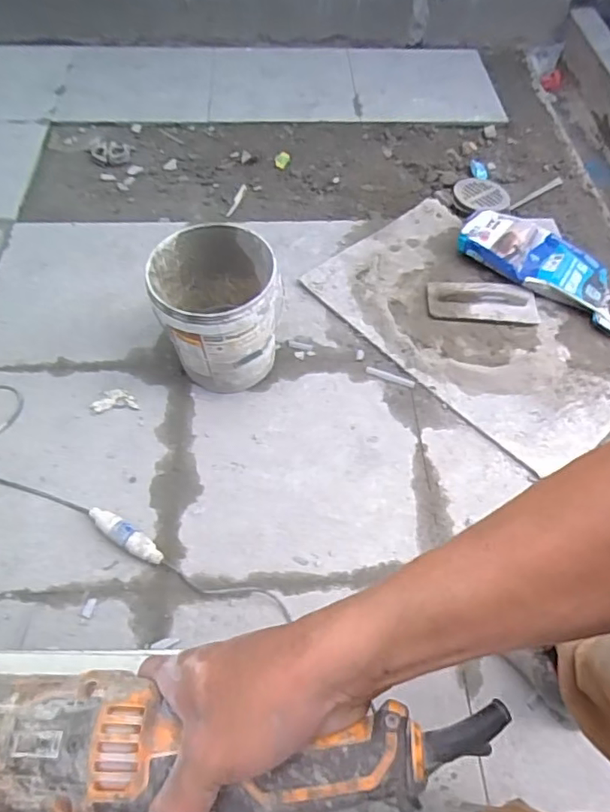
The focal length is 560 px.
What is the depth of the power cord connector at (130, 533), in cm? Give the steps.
Edges: (89, 509), (161, 562)
Actual size: about 19.2 cm
Size in pixels = sqrt((161 - 89)^2 + (562 - 509)^2) = 89 px
Depth = focal length * actual size / size in pixels = 560 * 19.2 / 89 = 120.8 cm
